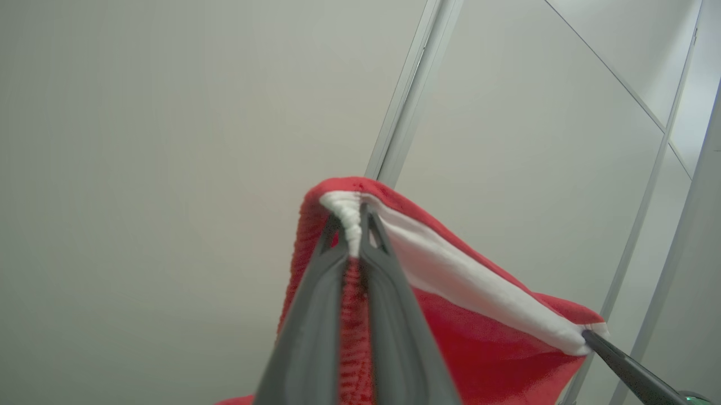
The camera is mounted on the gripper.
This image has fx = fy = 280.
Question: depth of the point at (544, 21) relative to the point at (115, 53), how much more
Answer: 21.0 centimetres.

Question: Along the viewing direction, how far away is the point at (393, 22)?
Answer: 44.0 centimetres.

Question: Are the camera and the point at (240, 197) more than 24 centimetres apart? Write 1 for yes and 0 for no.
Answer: 1

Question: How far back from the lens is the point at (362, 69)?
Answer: 43.0 centimetres.

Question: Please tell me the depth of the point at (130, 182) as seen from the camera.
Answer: 35.1 centimetres.

